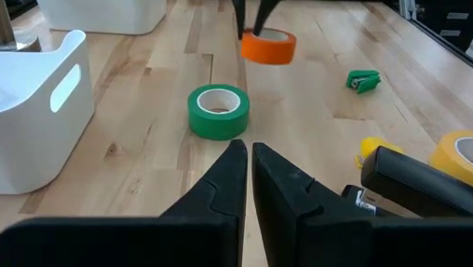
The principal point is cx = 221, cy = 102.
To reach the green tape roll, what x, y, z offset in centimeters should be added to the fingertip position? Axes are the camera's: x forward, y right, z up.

(20.8, -1.4, 1.9)

